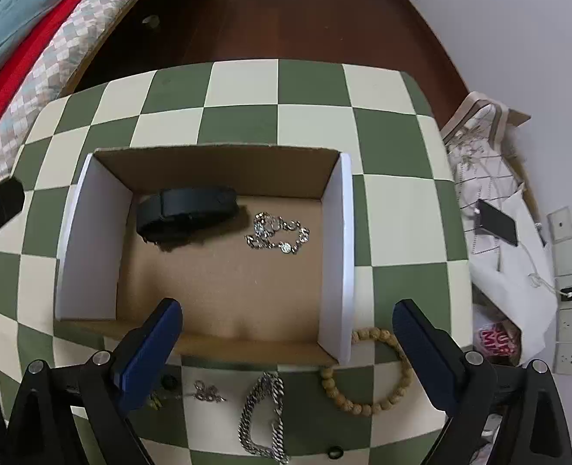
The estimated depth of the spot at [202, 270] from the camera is 20.3 centimetres.
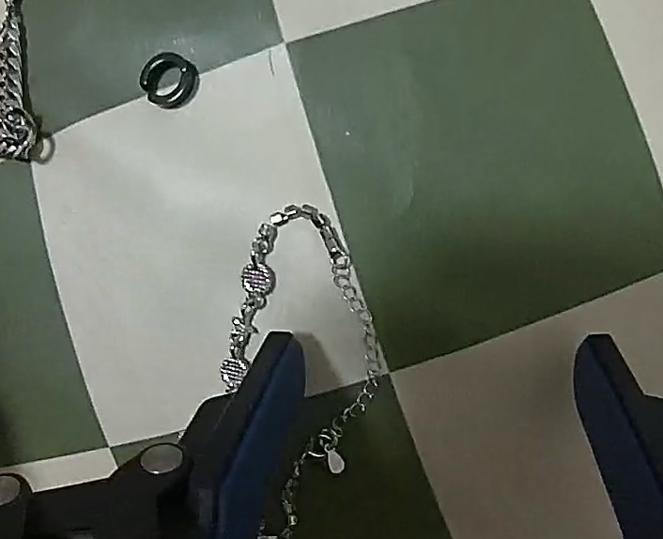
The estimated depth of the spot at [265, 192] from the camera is 13.3 centimetres.
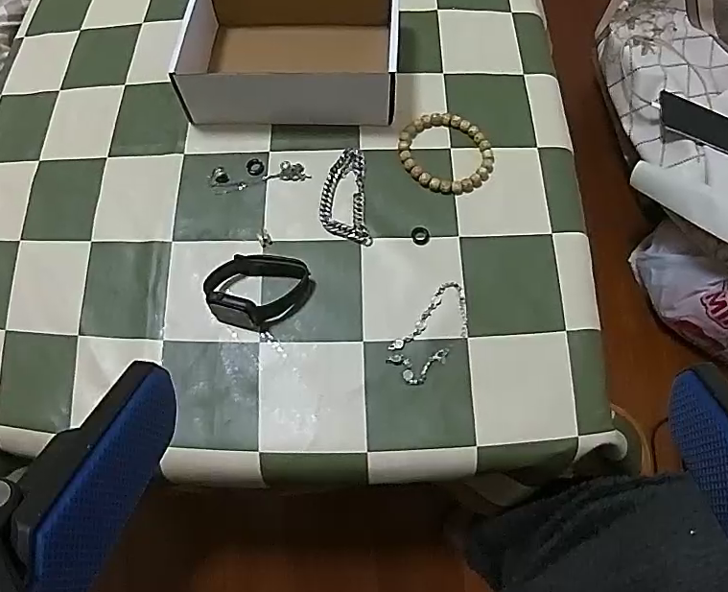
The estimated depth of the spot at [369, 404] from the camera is 42.3 centimetres.
